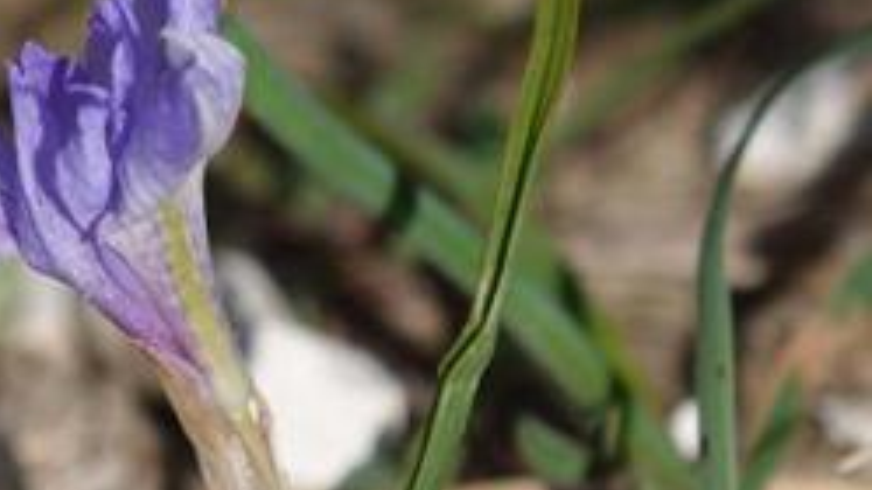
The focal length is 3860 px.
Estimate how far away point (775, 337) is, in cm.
37.6
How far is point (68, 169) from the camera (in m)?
0.272
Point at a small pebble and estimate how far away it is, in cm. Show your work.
Location: (313, 386)
Opposite edges: (225, 257), (362, 463)
Apparent size = sqrt((362 - 225)**2 + (463 - 257)**2) = 247 px
Real size ~ 2.4 cm
Depth = focal length * real size / apparent size = 3860 * 2.4 / 247 = 37.5 cm
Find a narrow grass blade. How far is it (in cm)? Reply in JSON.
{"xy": [488, 292], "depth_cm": 28.8}
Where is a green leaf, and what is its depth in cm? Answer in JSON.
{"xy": [460, 267], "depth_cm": 33.9}
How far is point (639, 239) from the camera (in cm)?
40.0
